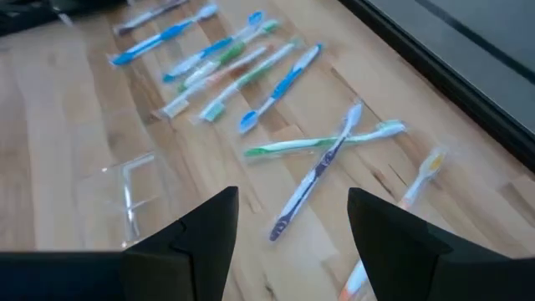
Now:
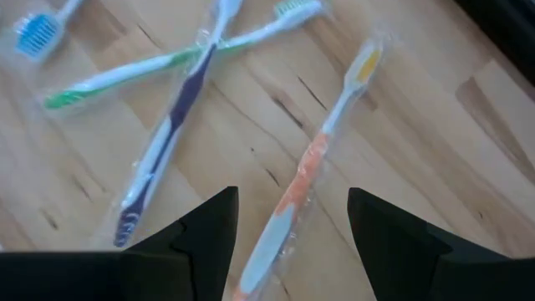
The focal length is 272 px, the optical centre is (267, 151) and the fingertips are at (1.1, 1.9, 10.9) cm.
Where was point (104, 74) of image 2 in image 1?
[276, 144]
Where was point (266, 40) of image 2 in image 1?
[370, 141]
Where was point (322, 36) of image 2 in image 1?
[404, 143]
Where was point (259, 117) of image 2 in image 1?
[363, 183]
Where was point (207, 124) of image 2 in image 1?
[332, 181]
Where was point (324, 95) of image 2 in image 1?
[405, 177]
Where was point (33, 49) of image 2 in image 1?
[244, 127]
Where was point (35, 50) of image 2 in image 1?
[244, 127]
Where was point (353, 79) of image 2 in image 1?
[426, 168]
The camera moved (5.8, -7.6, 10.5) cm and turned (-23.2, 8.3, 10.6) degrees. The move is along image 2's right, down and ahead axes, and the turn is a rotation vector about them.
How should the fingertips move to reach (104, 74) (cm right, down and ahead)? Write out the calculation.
Match in image 1: (276, 144)
Lens distortion: small
Corrected for the turn = (276, 144) rotated by (23.2, -8.3, -10.6) degrees = (222, 28)
Parallax in x = 222 − 104 = 118 px
Pixels from centre = 222 − 267 = -45 px
Depth = (focal length × move right − pixels from centre × move ahead) / parallax = (272 × 5.8 − (-45) × 10.5) / 118 = (1577.6 − (-472.5)) / 118 = 2050.1 / 118 = 17.4 cm
Right of the camera = (x − centre x) × depth / focal length = (104 − 267) × 17.4 / 272 = -10.4 cm
Down from the camera = (y − centre y) × depth / focal length = (74 − 151) × 17.4 / 272 = -4.9 cm
Offset = (right, down, depth) − fingertips = (-10.4, -4.9, 17.4) − (1.1, 1.9, 10.9) = (-11.5, -6.8, 6.5) cm
Between the fingers? no
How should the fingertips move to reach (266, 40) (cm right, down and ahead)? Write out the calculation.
Match in image 1: (370, 141)
Lens distortion: small
Corrected for the turn = (370, 141) rotated by (23.2, -8.3, -10.6) degrees = (321, 9)
Parallax in x = 321 − 266 = 55 px
Pixels from centre = 321 − 267 = 54 px
Depth = (focal length × move right − pixels from centre × move ahead) / parallax = (272 × 5.8 − 54 × 10.5) / 55 = (1577.6 − 567) / 55 = 1010.6 / 55 = 18.4 cm
Right of the camera = (x − centre x) × depth / focal length = (266 − 267) × 18.4 / 272 = -0.1 cm
Down from the camera = (y − centre y) × depth / focal length = (40 − 151) × 18.4 / 272 = -7.5 cm
Offset = (right, down, depth) − fingertips = (-0.1, -7.5, 18.4) − (1.1, 1.9, 10.9) = (-1.2, -9.4, 7.5) cm
Between the fingers? no
